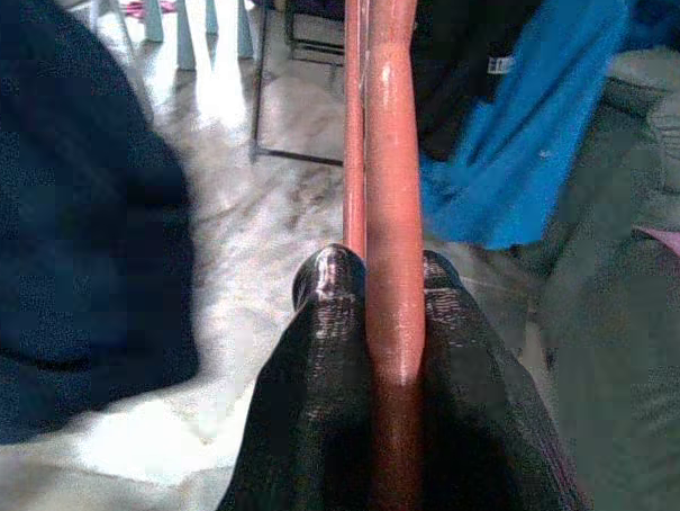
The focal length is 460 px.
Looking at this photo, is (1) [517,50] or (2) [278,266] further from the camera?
(2) [278,266]

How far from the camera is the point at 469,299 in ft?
0.239

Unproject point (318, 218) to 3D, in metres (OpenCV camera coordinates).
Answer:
(-0.055, -0.093, 1.182)

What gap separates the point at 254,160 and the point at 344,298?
1304mm

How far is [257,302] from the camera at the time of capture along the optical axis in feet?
3.215

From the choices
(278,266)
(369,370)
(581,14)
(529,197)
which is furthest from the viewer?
(278,266)

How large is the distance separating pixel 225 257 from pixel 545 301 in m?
0.731

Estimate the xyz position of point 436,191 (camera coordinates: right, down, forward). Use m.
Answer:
(0.193, -0.126, 0.914)

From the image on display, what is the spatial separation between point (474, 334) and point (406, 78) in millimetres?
45

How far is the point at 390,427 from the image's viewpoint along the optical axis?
63 millimetres

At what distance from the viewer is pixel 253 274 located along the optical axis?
102.8 cm

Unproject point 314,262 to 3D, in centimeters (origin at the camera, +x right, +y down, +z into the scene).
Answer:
(-0.5, 0.1, 8.0)

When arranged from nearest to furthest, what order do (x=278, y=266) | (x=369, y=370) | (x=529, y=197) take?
(x=369, y=370) → (x=529, y=197) → (x=278, y=266)

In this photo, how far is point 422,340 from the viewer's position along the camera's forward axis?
6.6cm

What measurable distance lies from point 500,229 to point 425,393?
86.4cm

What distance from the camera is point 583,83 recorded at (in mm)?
684

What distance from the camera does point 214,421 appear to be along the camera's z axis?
2.641 ft

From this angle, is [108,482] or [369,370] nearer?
[369,370]

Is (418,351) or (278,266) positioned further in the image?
(278,266)

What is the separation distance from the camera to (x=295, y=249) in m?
1.095

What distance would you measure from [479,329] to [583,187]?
3.214ft

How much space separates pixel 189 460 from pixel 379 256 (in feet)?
2.654

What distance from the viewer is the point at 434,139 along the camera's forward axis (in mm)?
821
